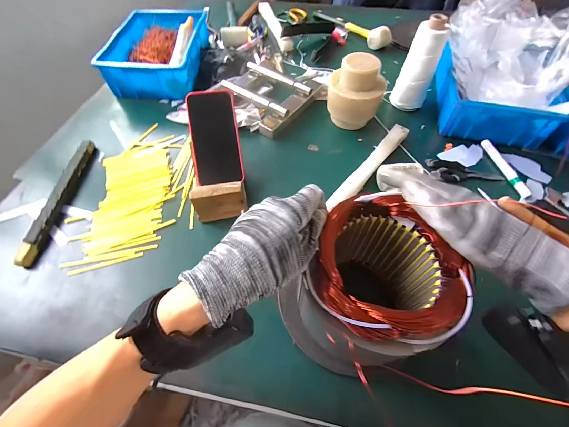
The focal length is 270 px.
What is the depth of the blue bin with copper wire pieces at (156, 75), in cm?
70.8
